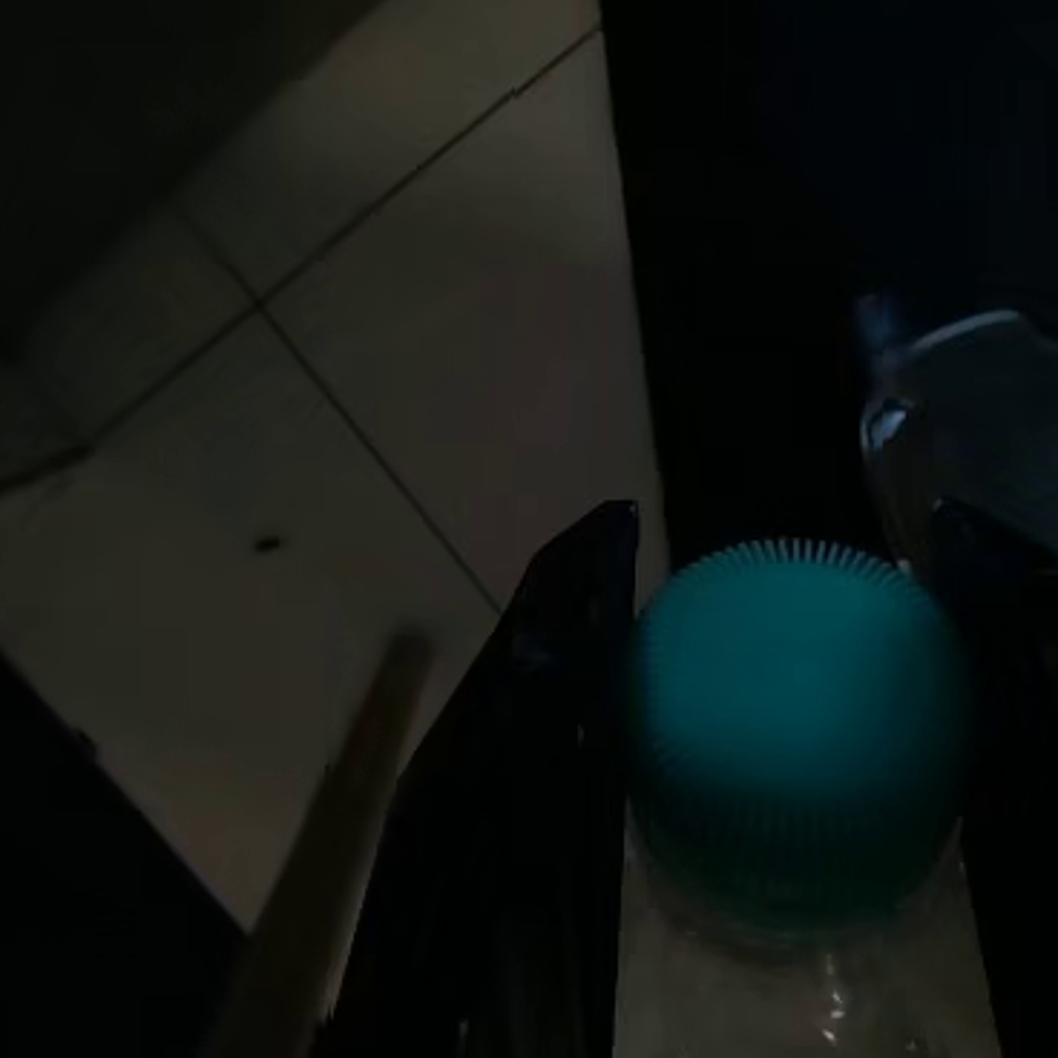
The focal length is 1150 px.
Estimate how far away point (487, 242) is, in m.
0.618
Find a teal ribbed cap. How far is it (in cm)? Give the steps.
Pixel: (797, 682)
Edge pixels: (799, 541), (799, 930)
Apparent size = 930 - 541 = 389 px
True size ~ 2.9 cm
Depth = focal length * true size / apparent size = 1150 * 2.9 / 389 = 8.6 cm
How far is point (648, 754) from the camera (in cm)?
8.4
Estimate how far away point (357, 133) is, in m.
0.610
